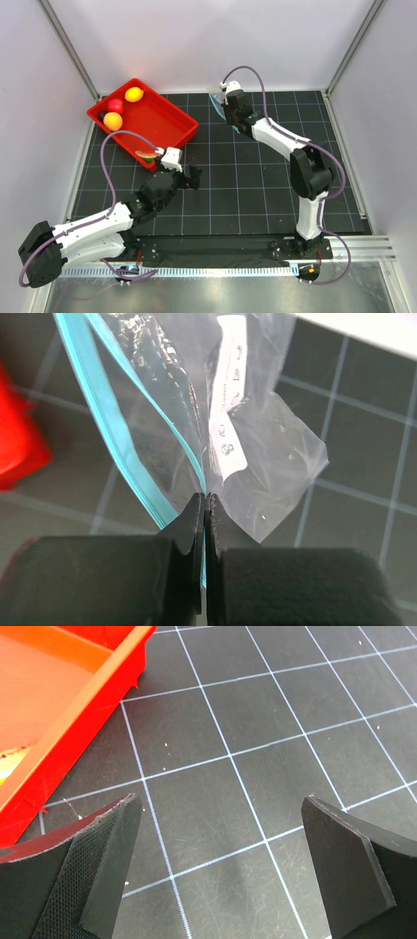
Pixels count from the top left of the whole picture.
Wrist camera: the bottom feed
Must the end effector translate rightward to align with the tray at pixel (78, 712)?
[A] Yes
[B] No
[B]
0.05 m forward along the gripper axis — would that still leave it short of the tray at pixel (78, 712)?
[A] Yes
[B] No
[A]
